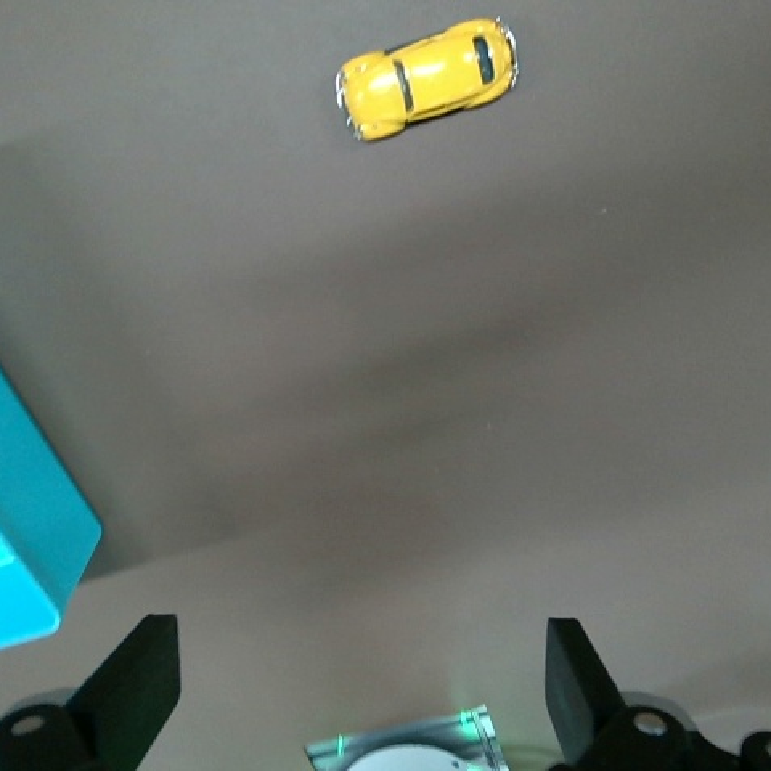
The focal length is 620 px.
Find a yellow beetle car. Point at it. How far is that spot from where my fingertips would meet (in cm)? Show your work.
Where the fingertips would meet: pixel (365, 627), depth ≈ 16.4 cm
Yellow beetle car: pixel (461, 68), depth ≈ 37.0 cm
Forward = object depth - fingertip depth = 37.0 - 16.4 = 20.6 cm
Right of the fingertips ≈ 4.4 cm
Down from the fingertips ≈ -25.6 cm
Straight-line distance = sqrt(forward^2 + right^2 + down^2) = sqrt(20.6^2 + 4.4^2 + (-25.6)^2) = 33.2 cm
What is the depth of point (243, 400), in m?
0.481
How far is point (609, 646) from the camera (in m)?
0.600
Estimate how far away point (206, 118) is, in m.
0.399
